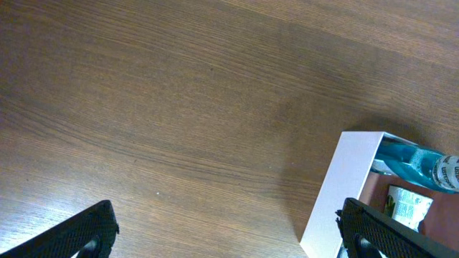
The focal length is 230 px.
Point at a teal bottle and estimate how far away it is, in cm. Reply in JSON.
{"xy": [427, 168], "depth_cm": 22.3}
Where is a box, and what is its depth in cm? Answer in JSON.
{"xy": [346, 176], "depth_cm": 30.8}
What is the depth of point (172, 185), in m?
0.354
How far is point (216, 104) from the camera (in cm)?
35.9
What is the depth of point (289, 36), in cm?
36.6
